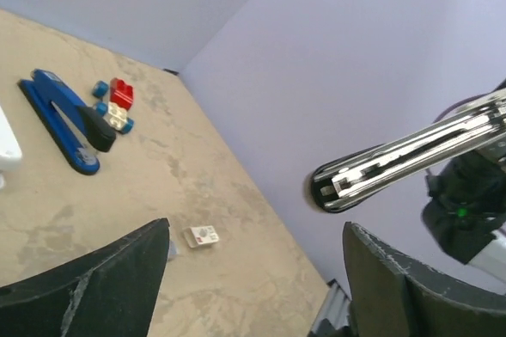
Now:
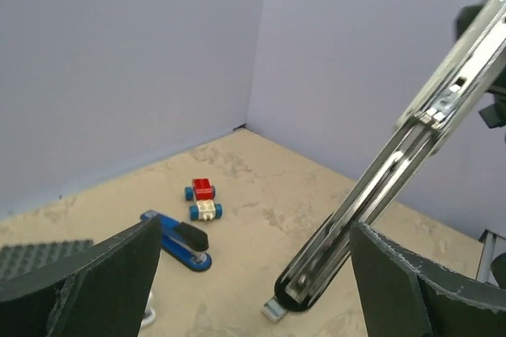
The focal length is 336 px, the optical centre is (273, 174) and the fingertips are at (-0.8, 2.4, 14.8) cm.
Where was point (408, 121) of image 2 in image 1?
[483, 106]
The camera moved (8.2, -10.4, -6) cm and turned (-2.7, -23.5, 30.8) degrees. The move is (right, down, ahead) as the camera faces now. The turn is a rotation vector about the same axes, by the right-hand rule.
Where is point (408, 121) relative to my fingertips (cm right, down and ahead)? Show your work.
Match in image 1: (483, 106)
Lens distortion: small
Corrected for the turn = (483, 106) rotated by (2.7, 23.5, -30.8) degrees = (642, -134)
Shift in y = -134 - 121 = -255 px
Pixels from centre = -134 - 174 = -308 px
Depth = (focal length * move down - pixels from centre * move ahead) / shift = (336 * (-10.4) - (-308) * (-6)) / (-255) = (-3494.4 - 1848) / (-255) = -5342.4 / (-255) = 21.0 cm
Right of the camera = (x - centre x) * depth / focal length = (408 - 273) * 21.0 / 336 = 8.4 cm
Down from the camera = (y - centre y) * depth / focal length = (121 - 174) * 21.0 / 336 = -3.3 cm
From the fingertips = (right, down, depth) - fingertips = (8.4, -3.3, 21.0) - (-0.8, 2.4, 14.8) = (9.2, -5.7, 6.2) cm
Between the fingers? no
